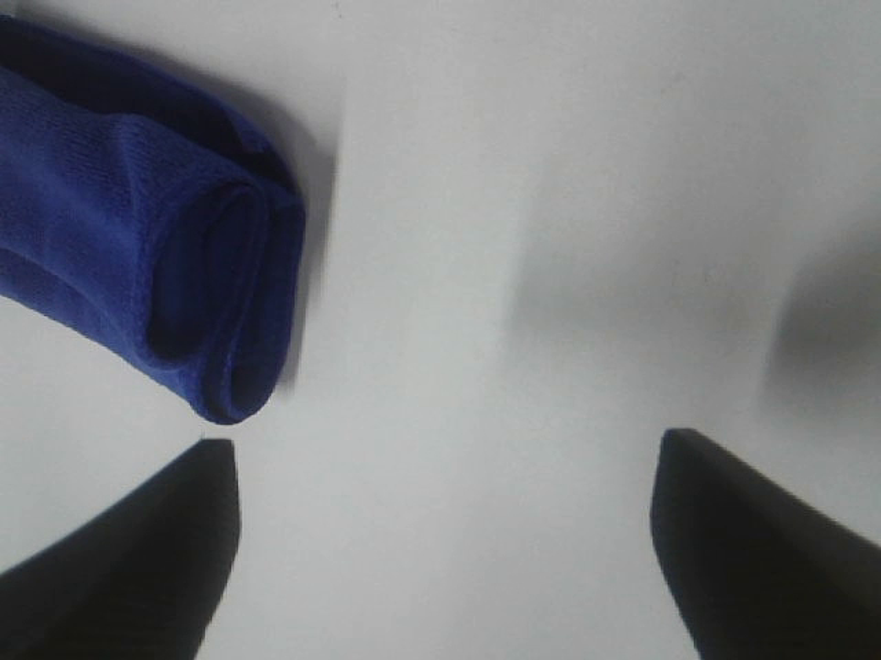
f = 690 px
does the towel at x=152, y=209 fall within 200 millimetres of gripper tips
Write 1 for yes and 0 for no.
1
